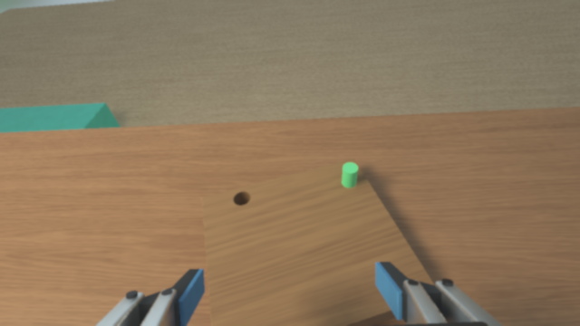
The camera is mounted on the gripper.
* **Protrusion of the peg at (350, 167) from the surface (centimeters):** 2.2 centimeters
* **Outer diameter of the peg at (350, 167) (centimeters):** 1.5 centimeters
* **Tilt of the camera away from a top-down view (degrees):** 45°
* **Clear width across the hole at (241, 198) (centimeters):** 1.8 centimeters
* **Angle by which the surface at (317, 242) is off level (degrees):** 0°
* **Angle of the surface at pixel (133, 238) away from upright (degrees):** 90°
